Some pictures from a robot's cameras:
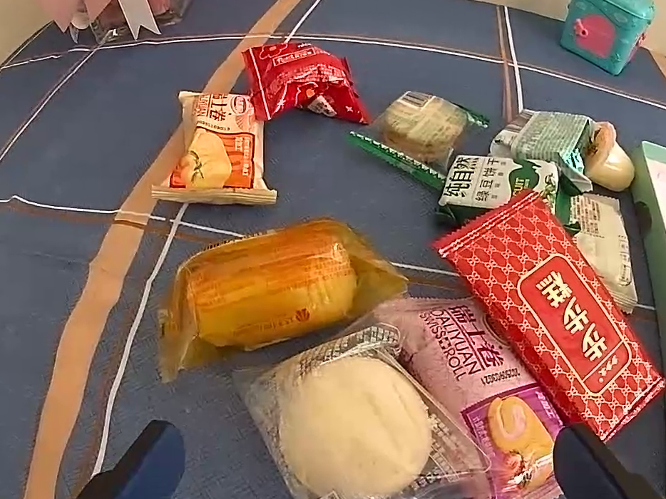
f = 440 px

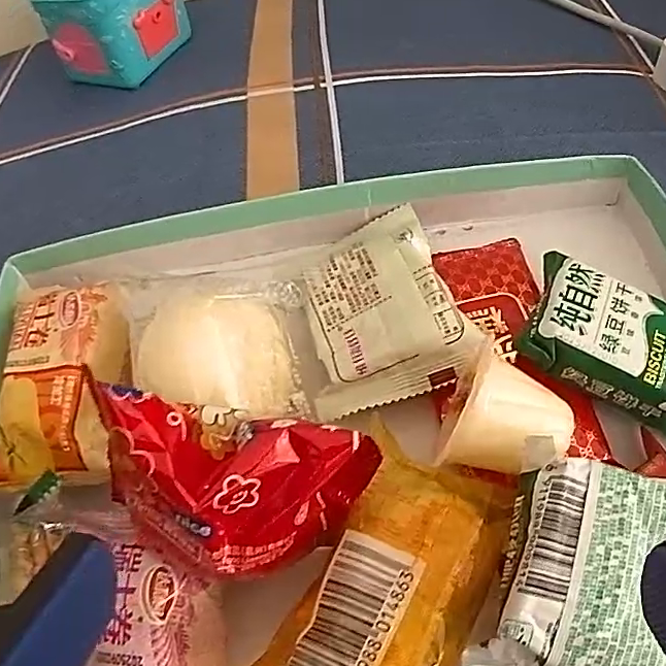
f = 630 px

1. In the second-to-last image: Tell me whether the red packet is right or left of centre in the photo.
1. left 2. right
2. right
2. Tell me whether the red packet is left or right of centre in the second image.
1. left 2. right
1. left
